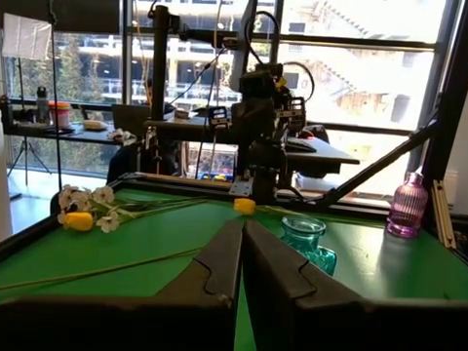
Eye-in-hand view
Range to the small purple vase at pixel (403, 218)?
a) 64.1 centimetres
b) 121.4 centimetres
a) 64.1 centimetres
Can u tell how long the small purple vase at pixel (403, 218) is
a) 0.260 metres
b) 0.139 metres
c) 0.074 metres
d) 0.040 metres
b) 0.139 metres
